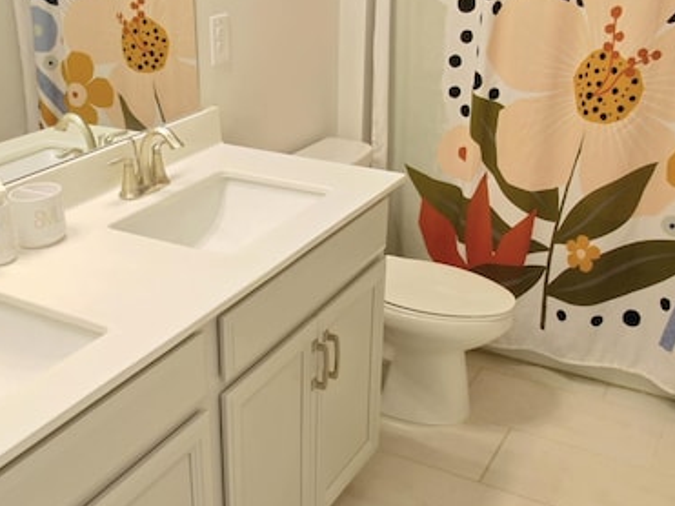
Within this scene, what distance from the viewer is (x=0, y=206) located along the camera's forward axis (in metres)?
1.46

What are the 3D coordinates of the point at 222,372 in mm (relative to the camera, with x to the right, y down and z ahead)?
(-203, 211, 1476)

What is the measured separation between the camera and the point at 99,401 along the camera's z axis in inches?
45.6

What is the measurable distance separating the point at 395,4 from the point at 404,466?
140 cm

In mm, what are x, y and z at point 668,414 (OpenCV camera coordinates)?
(1005, 493, 2657)

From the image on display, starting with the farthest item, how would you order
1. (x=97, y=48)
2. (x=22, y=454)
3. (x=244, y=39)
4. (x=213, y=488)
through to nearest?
1. (x=244, y=39)
2. (x=97, y=48)
3. (x=213, y=488)
4. (x=22, y=454)

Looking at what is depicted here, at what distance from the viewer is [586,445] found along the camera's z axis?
8.22 feet

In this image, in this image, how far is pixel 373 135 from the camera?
2800 mm

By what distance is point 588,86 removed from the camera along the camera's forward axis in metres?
2.47

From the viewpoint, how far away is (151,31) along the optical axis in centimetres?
200

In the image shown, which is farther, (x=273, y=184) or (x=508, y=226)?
(x=508, y=226)

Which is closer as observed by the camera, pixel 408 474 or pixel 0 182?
pixel 0 182

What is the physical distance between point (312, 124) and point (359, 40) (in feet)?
1.02

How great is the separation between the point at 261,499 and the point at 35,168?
82cm

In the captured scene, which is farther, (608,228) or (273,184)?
(608,228)

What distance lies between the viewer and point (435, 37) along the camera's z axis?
8.66ft

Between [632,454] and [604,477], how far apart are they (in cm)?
16

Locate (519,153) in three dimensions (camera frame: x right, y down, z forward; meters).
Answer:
(0.55, -0.30, 2.63)

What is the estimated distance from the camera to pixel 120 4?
191cm

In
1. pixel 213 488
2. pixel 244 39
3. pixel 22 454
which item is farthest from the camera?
pixel 244 39

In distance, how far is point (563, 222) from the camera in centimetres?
264

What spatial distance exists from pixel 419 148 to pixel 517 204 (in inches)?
14.3

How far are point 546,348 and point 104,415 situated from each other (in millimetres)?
1917
